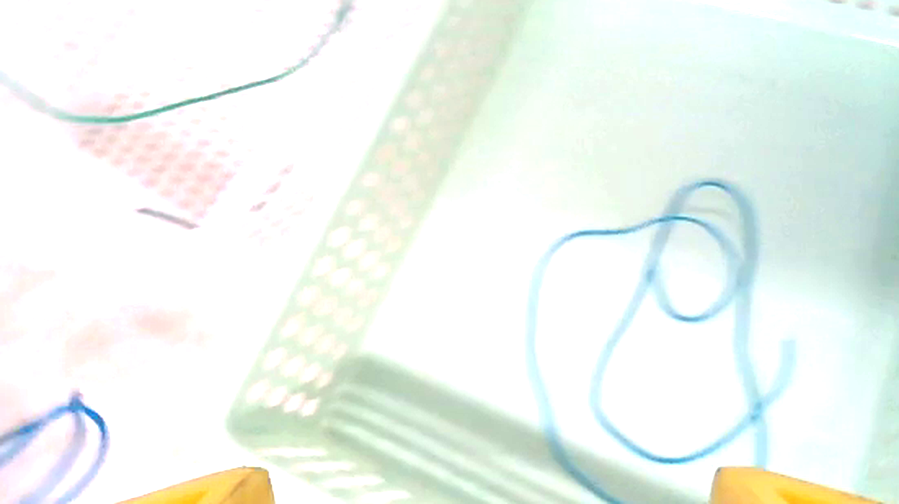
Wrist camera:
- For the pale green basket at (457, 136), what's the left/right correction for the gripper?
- 17 millimeters left
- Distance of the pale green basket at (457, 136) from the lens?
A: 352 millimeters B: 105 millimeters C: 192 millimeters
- A
